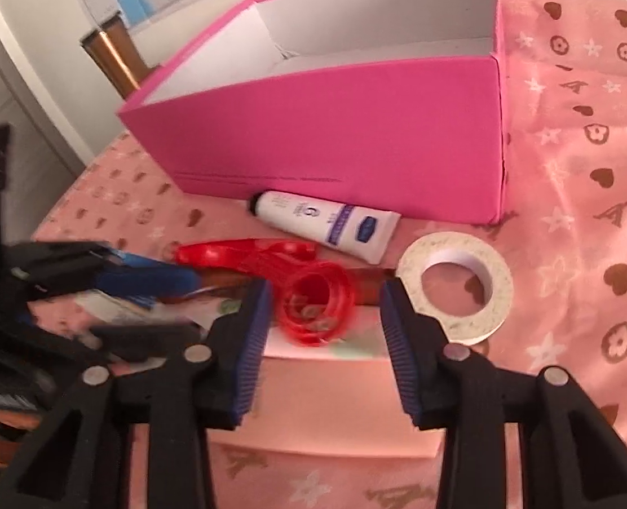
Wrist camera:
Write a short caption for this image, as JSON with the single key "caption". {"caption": "Gripper reaching over small items beside a pink box"}
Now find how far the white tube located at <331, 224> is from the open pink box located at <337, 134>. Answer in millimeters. about 59 millimeters
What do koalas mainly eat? Koalas mainly eat eucalyptus leaves.
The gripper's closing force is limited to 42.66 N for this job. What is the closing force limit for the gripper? 42.66 N
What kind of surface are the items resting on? They are on a surface covered with a pink cloth printed with hearts, stars and other shapes.
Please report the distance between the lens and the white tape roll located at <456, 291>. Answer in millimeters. about 166 millimeters
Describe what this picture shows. Black gripper jaws reach toward a blurry red object among a white tube, a roll of tape and other small items in front of an open pink box.
